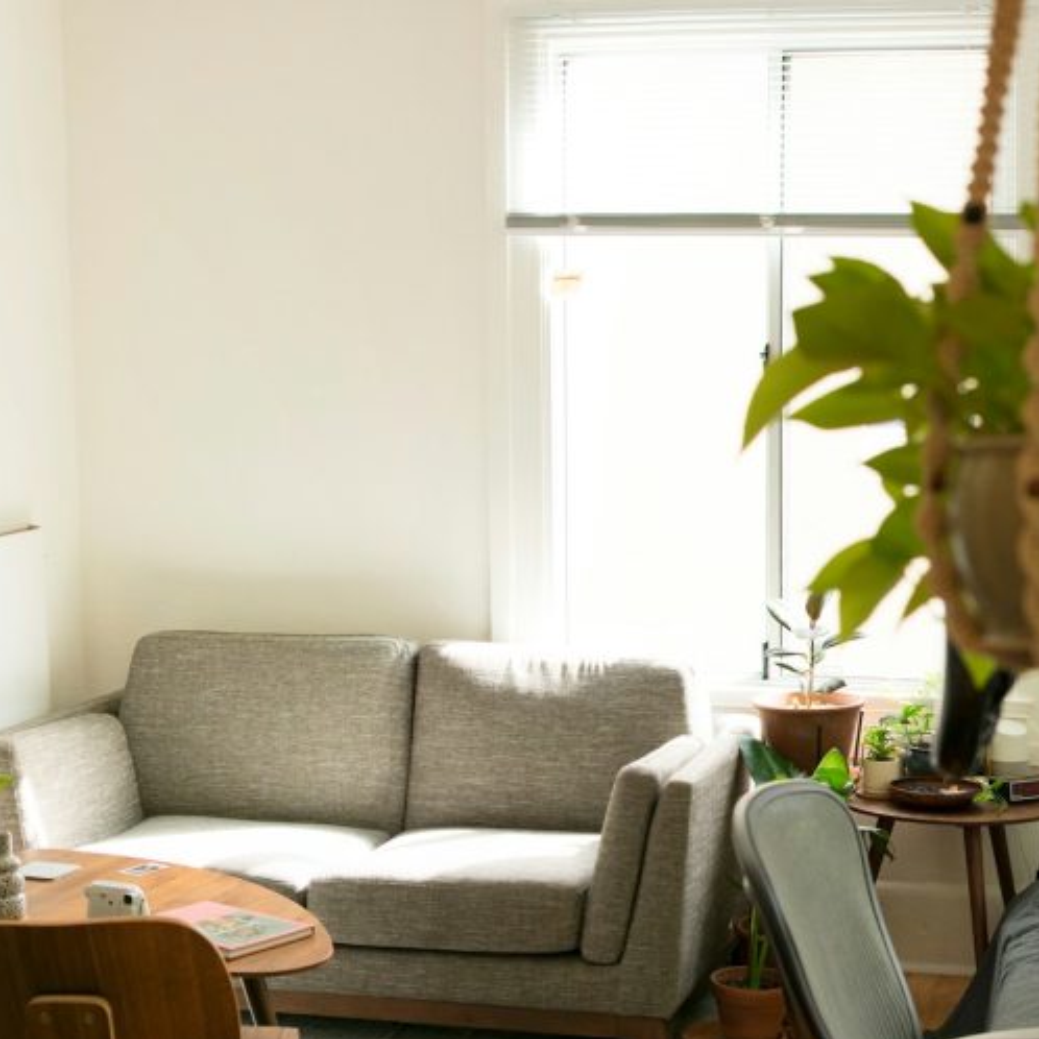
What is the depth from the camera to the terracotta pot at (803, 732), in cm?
541.0
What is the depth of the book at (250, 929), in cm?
414.5
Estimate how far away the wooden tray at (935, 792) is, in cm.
525.4
